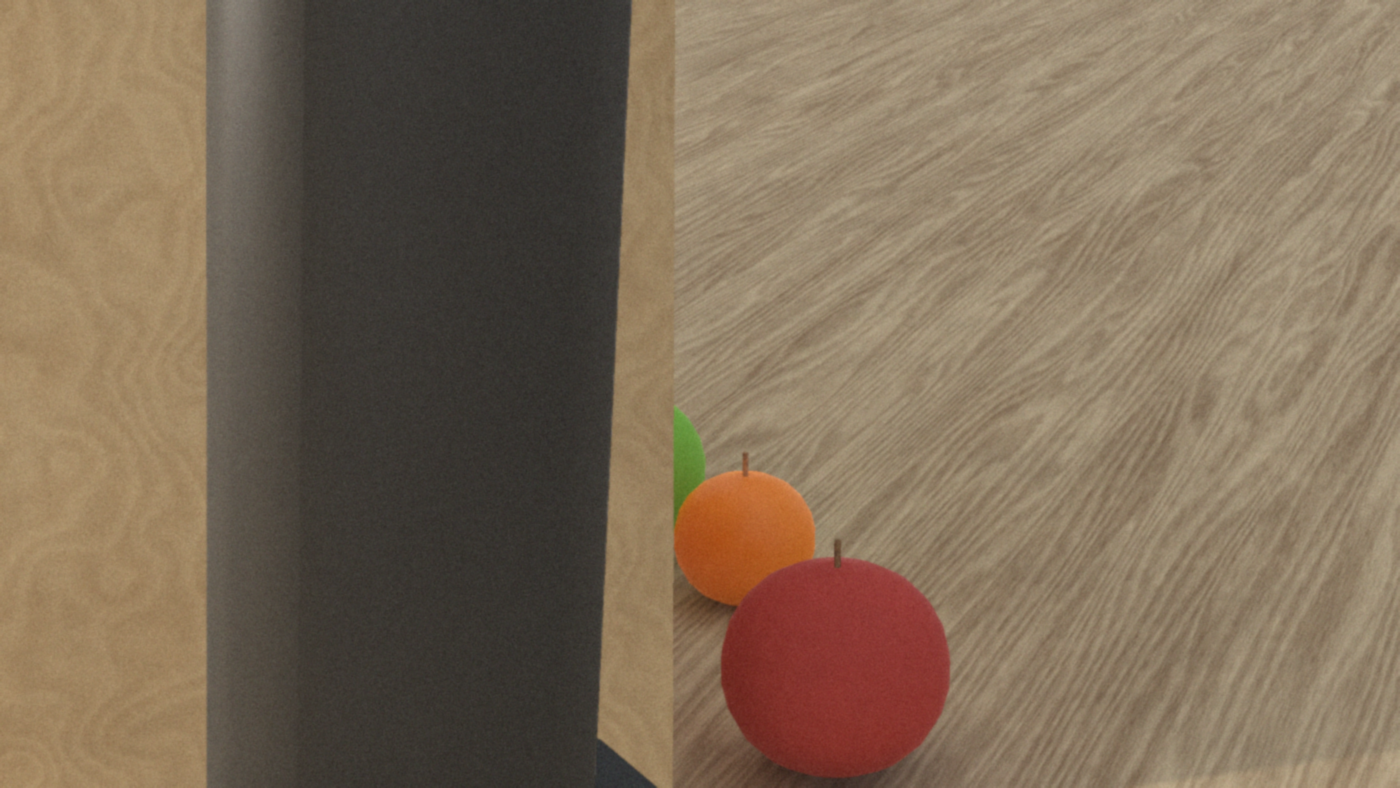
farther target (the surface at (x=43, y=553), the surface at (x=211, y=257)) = surface at (x=43, y=553)
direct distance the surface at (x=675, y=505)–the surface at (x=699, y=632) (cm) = 9
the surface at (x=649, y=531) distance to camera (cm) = 88
